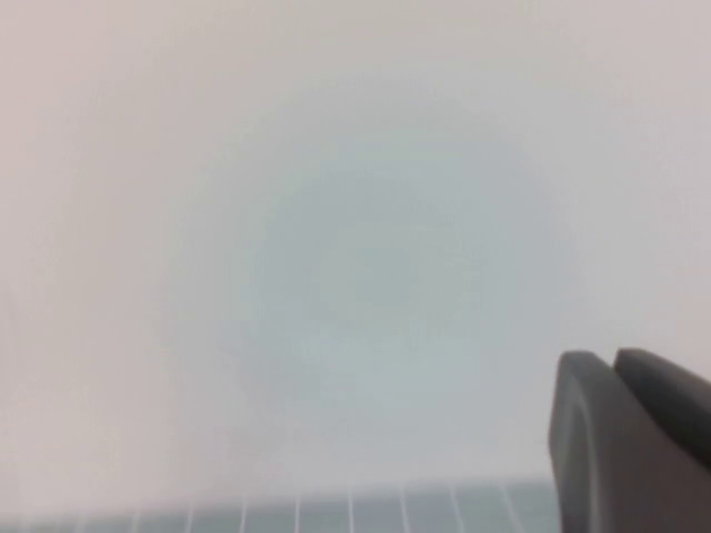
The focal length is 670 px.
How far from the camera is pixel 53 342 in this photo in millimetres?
604

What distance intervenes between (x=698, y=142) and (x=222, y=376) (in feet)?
1.58

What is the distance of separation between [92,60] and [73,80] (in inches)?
0.89

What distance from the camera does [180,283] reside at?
60.2cm

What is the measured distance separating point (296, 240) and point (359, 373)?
143 mm

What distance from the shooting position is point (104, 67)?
21.59 inches

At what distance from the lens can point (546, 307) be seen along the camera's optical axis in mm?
636

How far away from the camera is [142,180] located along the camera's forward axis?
575 millimetres

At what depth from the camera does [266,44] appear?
0.55m

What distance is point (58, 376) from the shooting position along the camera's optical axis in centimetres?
61.2

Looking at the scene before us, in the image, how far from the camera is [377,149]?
0.58m

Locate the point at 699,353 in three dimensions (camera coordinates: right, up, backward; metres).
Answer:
(0.345, -0.078, -0.663)

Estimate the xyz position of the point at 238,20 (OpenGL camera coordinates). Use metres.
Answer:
(-0.087, 0.205, -0.545)

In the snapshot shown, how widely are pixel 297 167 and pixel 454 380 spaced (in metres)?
0.25

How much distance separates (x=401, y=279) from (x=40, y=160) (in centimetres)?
32.6

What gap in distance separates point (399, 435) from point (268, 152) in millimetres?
300

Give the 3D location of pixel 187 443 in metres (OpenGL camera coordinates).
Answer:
(-0.151, -0.161, -0.639)

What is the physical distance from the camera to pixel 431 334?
636 millimetres
